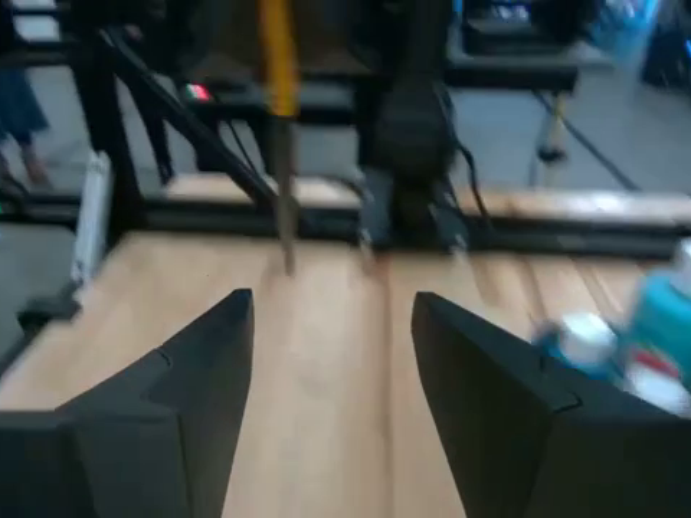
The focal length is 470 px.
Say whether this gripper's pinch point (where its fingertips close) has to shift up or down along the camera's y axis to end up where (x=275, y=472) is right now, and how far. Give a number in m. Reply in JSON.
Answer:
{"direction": "down", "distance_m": 0.131}

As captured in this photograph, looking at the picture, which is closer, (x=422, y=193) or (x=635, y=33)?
(x=422, y=193)

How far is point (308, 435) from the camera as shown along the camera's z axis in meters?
0.35

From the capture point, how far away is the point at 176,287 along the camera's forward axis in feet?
1.62

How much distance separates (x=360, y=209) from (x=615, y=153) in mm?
3189

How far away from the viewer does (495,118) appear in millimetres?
3716

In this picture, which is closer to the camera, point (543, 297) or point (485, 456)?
point (485, 456)

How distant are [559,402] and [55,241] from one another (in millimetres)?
700

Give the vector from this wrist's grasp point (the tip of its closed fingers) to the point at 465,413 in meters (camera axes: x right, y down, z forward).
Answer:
(0.021, 0.007, -0.028)

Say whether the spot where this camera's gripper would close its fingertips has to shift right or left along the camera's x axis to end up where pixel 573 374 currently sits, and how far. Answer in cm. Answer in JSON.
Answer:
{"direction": "right", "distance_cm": 3.3}

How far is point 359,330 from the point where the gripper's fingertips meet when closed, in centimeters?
34.5

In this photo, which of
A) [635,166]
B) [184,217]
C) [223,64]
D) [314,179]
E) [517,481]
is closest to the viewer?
[517,481]

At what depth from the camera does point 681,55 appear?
4.29 metres

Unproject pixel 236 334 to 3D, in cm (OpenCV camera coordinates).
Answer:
(-2.0, 1.4, 8.5)

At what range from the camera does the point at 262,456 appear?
33.2 centimetres

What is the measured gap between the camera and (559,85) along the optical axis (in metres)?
0.85

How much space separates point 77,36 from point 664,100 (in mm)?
4944

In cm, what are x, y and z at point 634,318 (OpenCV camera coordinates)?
(17.1, 3.6, 29.5)

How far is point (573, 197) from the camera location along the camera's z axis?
699 mm

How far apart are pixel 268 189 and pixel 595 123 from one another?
383.2 cm

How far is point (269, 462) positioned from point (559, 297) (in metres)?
0.34

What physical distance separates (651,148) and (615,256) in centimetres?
329.6

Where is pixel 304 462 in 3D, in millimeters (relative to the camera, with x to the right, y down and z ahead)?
(-30, 146, 330)

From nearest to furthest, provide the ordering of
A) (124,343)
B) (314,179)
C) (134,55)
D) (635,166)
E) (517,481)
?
(517,481) → (124,343) → (134,55) → (314,179) → (635,166)

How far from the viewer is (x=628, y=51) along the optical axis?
4.91 meters

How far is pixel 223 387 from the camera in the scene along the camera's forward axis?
0.256ft

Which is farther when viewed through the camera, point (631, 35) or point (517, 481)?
point (631, 35)
